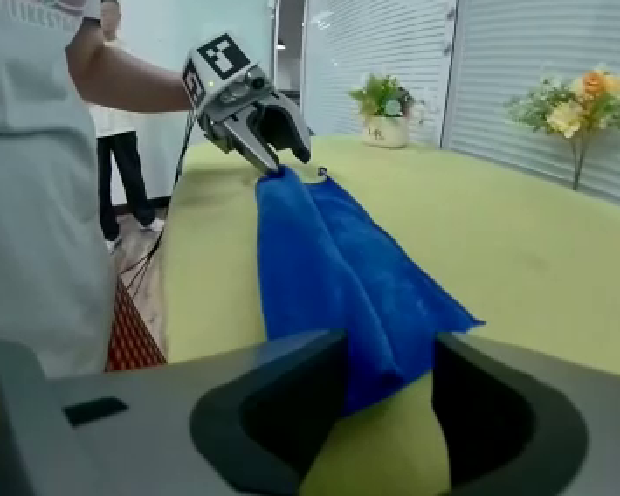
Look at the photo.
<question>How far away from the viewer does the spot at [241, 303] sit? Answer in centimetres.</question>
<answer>The camera is 16.9 cm from the spot at [241, 303].</answer>
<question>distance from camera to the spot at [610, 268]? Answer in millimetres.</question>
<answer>I'd say 144 mm.</answer>
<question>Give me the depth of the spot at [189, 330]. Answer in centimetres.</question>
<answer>15.1 cm, roughly.</answer>
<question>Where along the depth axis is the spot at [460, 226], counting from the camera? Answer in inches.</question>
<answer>9.4 in or so.</answer>
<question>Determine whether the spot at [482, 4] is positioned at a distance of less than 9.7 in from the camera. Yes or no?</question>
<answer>no</answer>
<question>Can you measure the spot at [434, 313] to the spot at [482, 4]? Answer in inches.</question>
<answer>It comes to 28.0 in.</answer>
